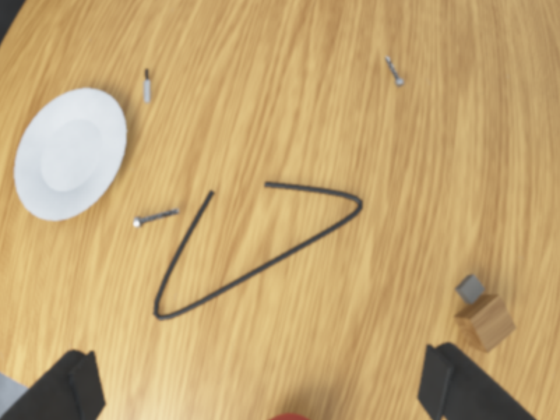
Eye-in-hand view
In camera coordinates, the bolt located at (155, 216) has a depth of 0.313 metres.
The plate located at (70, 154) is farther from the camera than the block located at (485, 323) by 0.083 metres.
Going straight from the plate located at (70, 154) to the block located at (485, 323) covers 0.426 metres.
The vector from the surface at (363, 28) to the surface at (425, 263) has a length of 0.251 metres.
